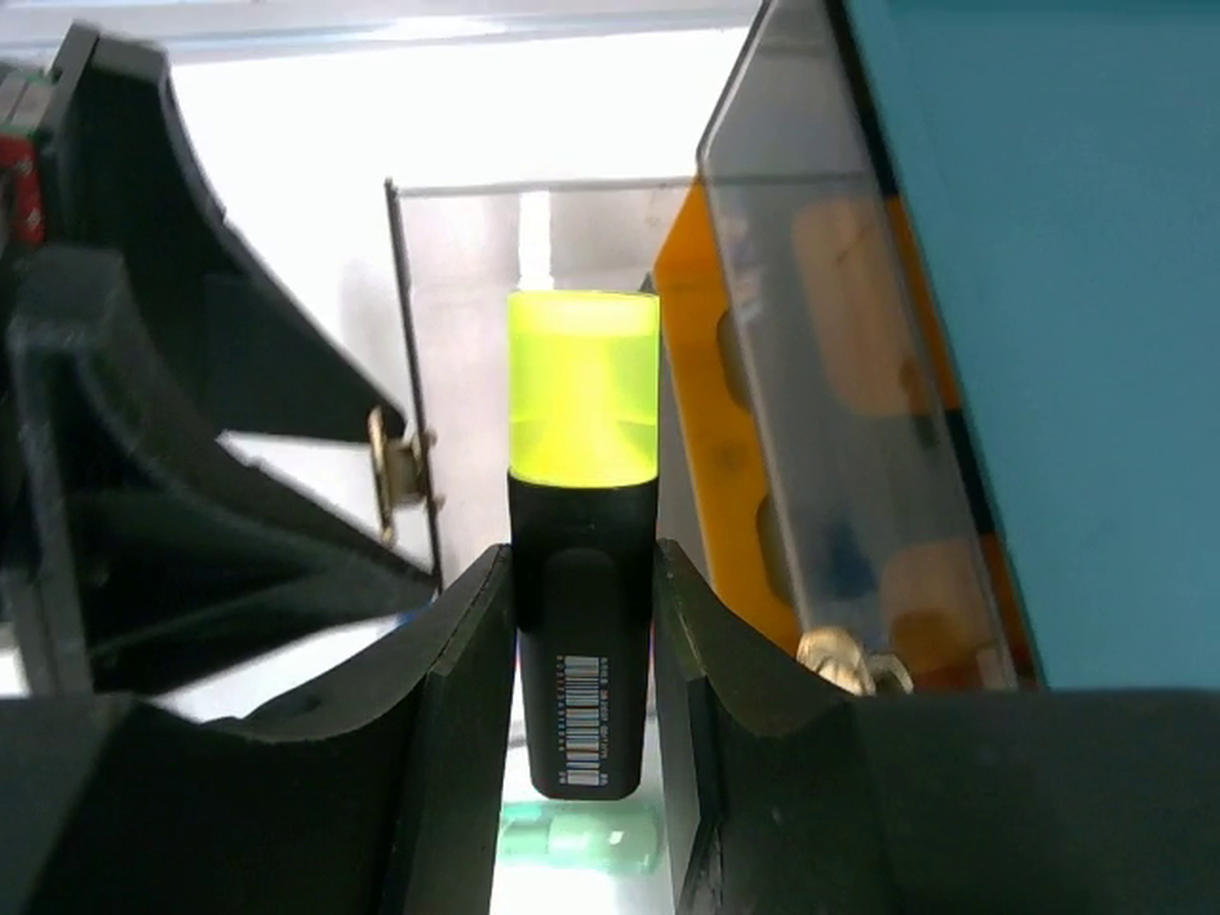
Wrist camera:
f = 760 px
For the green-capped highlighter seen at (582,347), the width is 1 in.
